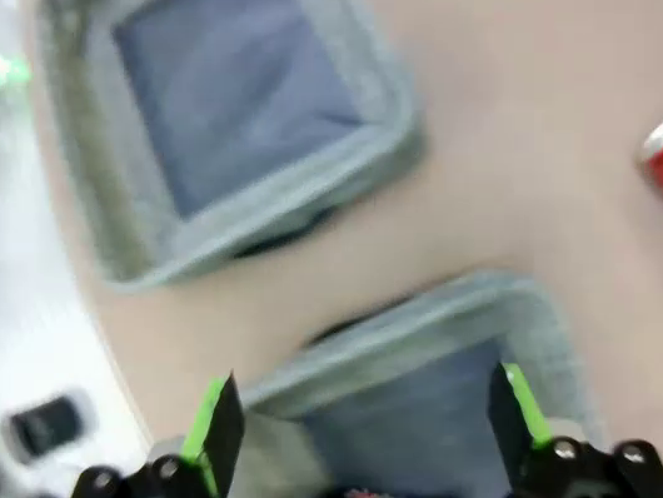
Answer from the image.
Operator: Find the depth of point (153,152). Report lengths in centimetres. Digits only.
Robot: 34.0
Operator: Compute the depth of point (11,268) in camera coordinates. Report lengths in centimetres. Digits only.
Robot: 57.5
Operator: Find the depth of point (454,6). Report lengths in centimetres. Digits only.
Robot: 28.9
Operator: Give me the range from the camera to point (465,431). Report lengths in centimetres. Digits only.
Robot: 28.6
